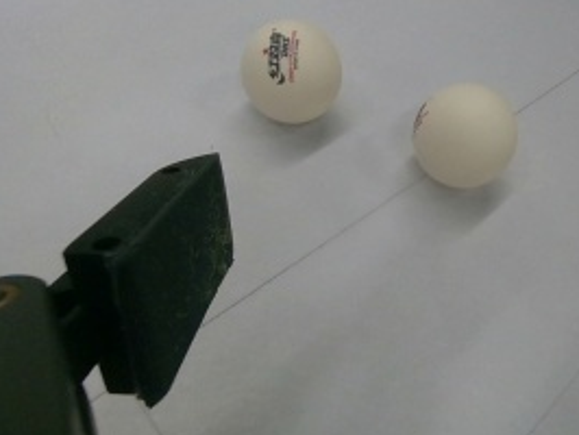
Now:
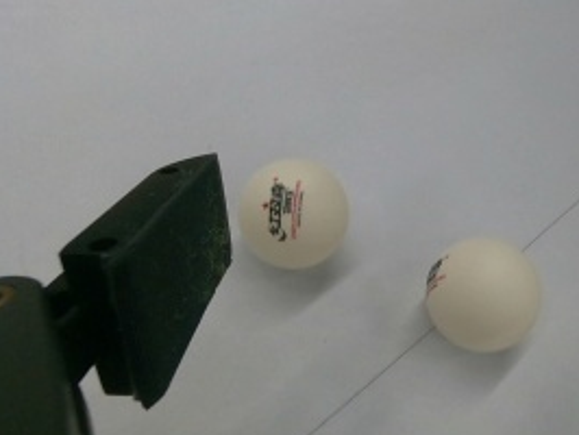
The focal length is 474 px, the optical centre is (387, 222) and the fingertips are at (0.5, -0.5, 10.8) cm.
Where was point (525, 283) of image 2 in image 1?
[503, 121]
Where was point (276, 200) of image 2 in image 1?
[274, 45]
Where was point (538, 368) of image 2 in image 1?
[519, 211]
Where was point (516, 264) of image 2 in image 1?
[495, 104]
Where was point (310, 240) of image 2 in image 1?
[306, 86]
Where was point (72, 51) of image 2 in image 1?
out of view
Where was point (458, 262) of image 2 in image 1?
[441, 101]
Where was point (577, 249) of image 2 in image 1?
[560, 121]
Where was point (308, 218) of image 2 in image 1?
[303, 64]
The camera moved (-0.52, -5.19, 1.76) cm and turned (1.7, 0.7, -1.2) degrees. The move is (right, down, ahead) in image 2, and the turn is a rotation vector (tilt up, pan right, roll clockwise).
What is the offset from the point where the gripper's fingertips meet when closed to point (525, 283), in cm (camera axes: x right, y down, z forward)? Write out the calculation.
In image 1: (503, 121)
Lens distortion: small
Corrected for the turn = (503, 121) rotated by (-1.7, -0.7, 1.2) degrees = (498, 138)
Parallax in y = 138 - 283 = -145 px
Pixels from centre = 138 - 222 = -84 px
Depth = (focal length × move down - pixels from centre × move ahead) / parallax = (474 × (-5.19) - (-84) × 1.76) / (-145) = (-2460.06 - (-147.84)) / (-145) = -2312.22 / (-145) = 15.9 cm
Right of the camera = (x - centre x) × depth / focal length = (525 - 387) × 15.9 / 474 = 4.6 cm
Down from the camera = (y - centre y) × depth / focal length = (283 - 222) × 15.9 / 474 = 2.0 cm
From the fingertips = (right, down, depth) - fingertips = (4.6, 2.0, 15.9) - (0.5, -0.5, 10.8) = (4.1, 2.5, 5.1) cm
Would the fingertips close on that exact spot? no
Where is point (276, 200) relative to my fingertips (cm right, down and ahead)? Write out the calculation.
In image 1: (274, 45)
Lens distortion: small
Corrected for the turn = (274, 45) rotated by (-1.7, -0.7, 1.2) degrees = (273, 58)
Parallax in y = 58 - 200 = -142 px
Pixels from centre = 58 - 222 = -164 px
Depth = (focal length × move down - pixels from centre × move ahead) / parallax = (474 × (-5.19) - (-164) × 1.76) / (-142) = (-2460.06 - (-288.64)) / (-142) = -2171.42 / (-142) = 15.3 cm
Right of the camera = (x - centre x) × depth / focal length = (276 - 387) × 15.3 / 474 = -3.6 cm
Down from the camera = (y - centre y) × depth / focal length = (200 - 222) × 15.3 / 474 = -0.7 cm
From the fingertips = (right, down, depth) - fingertips = (-3.6, -0.7, 15.3) - (0.5, -0.5, 10.8) = (-4.1, -0.2, 4.5) cm
Would the fingertips close on that exact spot? no
